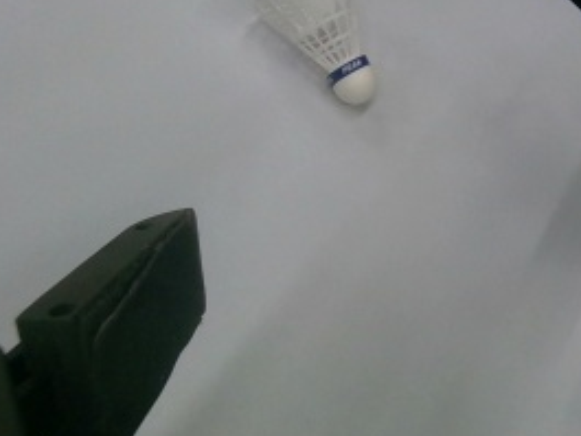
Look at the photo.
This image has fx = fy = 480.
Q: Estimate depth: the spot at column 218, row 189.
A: It's about 24.3 centimeters away.
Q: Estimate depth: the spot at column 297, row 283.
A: It's about 23.6 centimeters away.
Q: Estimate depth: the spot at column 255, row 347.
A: It's about 22.1 centimeters away.
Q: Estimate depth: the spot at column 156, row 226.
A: It's about 8.7 centimeters away.
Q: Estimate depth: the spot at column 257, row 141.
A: It's about 25.8 centimeters away.
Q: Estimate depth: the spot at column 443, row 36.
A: It's about 32.2 centimeters away.
